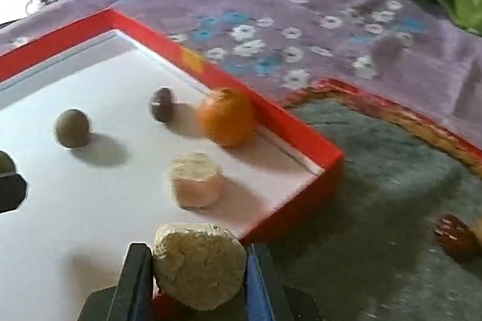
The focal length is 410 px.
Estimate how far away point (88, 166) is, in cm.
24.7
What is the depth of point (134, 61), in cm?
32.8
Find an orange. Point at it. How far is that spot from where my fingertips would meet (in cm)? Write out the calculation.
Where the fingertips would meet: pixel (194, 267), depth ≈ 12.9 cm
Orange: pixel (225, 114), depth ≈ 23.3 cm
Ahead = object depth - fingertip depth = 23.3 - 12.9 = 10.4 cm
Right of the fingertips ≈ 1.9 cm
Down from the fingertips ≈ -5.9 cm
Distance = √(ahead² + right² + down²) = √(10.4² + 1.9² + (-5.9)²) = 12.1 cm
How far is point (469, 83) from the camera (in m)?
0.277
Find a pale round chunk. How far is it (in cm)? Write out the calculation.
Position in the image: (195, 177)
Edges: (190, 153), (203, 207)
Size in the image = √((203 - 190)² + (207 - 153)²) = 56 px
Actual size ≈ 3.0 cm
Depth = focal length × actual size / size in the image = 410 × 3.0 / 56 = 22.0 cm
